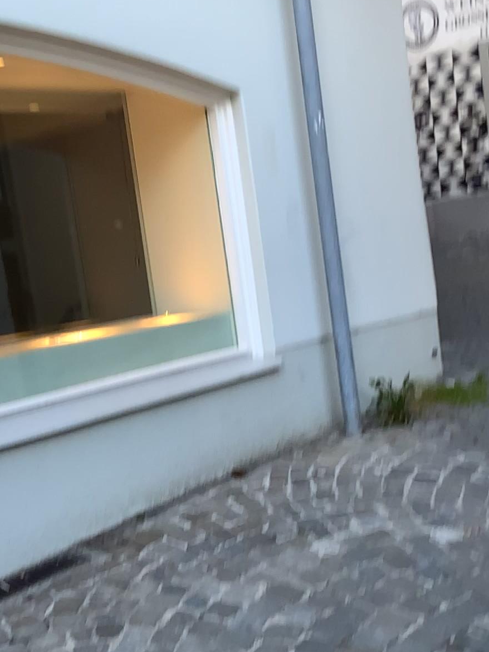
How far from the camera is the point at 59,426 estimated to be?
121 inches

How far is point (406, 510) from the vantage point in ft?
9.63

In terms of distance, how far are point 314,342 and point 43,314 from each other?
128 cm

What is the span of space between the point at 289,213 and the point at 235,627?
205 centimetres

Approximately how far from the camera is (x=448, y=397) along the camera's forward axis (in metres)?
3.73

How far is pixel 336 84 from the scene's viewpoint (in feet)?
13.5

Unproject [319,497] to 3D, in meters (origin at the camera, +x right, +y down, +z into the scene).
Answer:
(0.25, 0.58, 3.03)

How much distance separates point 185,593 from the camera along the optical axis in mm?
2566

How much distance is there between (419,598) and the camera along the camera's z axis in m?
2.37

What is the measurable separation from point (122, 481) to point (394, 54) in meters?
2.60

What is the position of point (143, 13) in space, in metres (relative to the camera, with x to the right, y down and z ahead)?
(-0.38, -1.19, 3.38)

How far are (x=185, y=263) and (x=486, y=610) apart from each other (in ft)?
7.19

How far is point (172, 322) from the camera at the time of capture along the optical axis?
12.5ft

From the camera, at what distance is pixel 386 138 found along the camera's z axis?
174 inches

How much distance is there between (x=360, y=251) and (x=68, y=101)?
152 cm

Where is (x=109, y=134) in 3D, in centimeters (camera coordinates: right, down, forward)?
(-66, -94, 437)

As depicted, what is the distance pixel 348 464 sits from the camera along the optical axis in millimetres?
3312

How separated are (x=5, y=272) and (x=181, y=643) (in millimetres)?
1478
